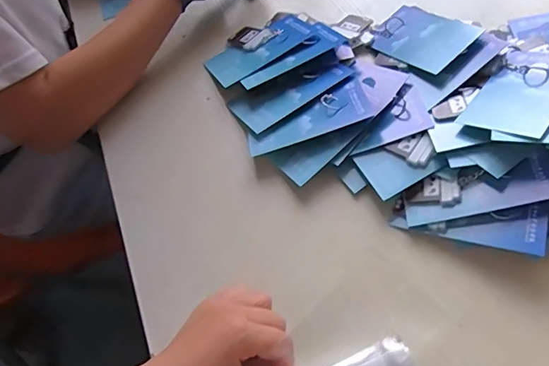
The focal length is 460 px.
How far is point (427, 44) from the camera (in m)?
0.543
